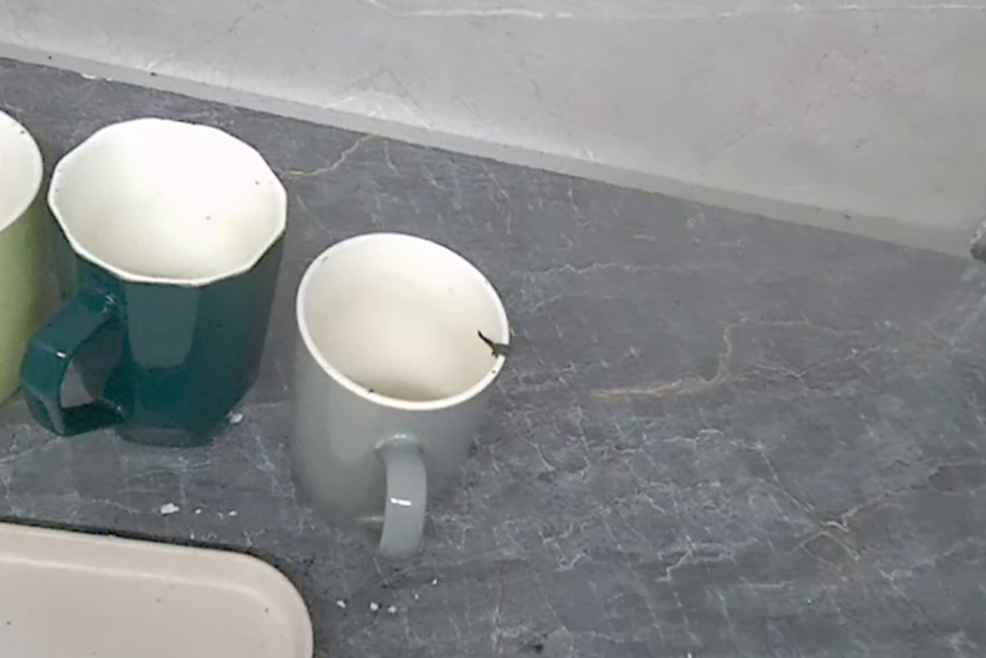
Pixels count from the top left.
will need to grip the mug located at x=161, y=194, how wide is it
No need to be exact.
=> 7 centimetres.
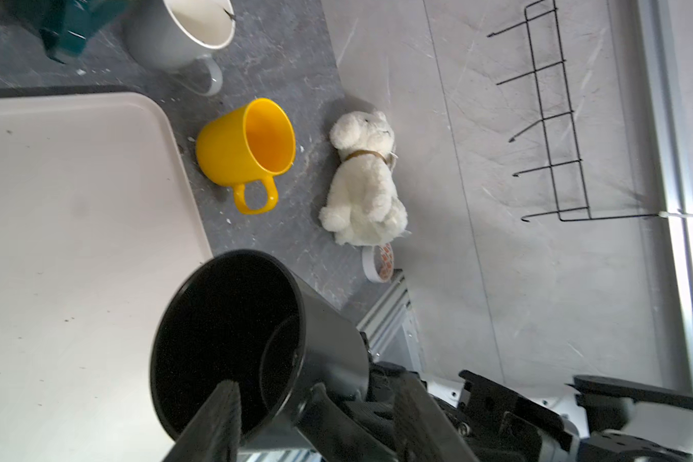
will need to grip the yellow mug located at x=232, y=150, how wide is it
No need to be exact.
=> 11 centimetres.
